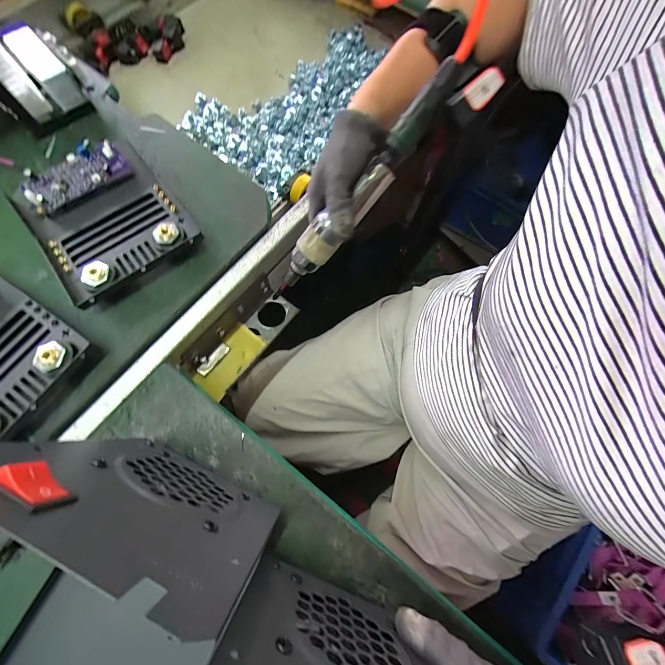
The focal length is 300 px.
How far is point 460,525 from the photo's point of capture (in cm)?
41.0

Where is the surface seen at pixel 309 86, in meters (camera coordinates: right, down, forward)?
(-0.044, -0.462, 0.563)

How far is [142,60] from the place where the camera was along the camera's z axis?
0.611 m

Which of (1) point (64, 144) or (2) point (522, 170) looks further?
(2) point (522, 170)

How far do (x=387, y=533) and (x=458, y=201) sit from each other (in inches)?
40.27

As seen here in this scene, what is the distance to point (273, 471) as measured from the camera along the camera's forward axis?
0.984 feet

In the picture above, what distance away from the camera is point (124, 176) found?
1.276 feet

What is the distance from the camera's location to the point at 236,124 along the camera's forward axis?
533 millimetres

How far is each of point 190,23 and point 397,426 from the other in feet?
2.994

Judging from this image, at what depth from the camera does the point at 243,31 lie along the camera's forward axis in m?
0.653

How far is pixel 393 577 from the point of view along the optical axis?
0.899 ft

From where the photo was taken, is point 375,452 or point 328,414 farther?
point 375,452

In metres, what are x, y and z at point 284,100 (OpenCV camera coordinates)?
(-0.091, -0.437, 0.565)

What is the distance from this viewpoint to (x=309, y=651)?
0.559 ft

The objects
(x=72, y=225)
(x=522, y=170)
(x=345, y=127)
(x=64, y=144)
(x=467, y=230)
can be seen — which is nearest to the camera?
(x=345, y=127)

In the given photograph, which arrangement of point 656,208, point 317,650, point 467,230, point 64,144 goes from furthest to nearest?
point 467,230
point 64,144
point 656,208
point 317,650

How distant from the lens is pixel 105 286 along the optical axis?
0.331m

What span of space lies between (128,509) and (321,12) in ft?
3.197

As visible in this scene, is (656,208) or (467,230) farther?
(467,230)

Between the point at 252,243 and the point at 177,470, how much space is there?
267mm

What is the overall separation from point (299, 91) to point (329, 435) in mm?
641

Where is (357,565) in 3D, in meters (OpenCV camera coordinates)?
(0.024, 0.216, 0.277)

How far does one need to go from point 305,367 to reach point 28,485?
35.5 centimetres
